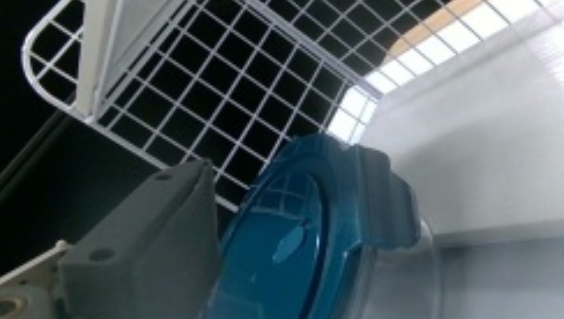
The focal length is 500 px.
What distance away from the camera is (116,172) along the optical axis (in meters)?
1.348

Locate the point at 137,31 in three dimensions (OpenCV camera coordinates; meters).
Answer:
(-0.080, -0.072, 0.296)

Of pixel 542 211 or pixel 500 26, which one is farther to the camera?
pixel 500 26

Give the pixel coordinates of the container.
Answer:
[271, 271]

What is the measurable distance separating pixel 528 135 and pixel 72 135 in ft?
4.196

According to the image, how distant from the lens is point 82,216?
1.298 meters

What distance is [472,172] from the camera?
0.242 meters

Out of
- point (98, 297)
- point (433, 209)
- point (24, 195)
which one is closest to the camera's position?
point (98, 297)

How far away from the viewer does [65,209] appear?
1.288 metres

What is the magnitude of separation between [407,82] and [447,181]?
0.510 feet

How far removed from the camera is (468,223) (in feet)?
0.726

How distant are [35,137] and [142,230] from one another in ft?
4.450

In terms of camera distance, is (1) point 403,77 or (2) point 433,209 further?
(1) point 403,77

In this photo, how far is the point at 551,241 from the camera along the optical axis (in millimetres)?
185

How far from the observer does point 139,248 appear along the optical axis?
7.1 centimetres

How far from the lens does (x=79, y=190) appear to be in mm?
1309

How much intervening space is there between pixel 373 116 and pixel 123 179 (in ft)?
3.435

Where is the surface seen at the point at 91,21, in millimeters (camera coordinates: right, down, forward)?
(-80, -59, 226)
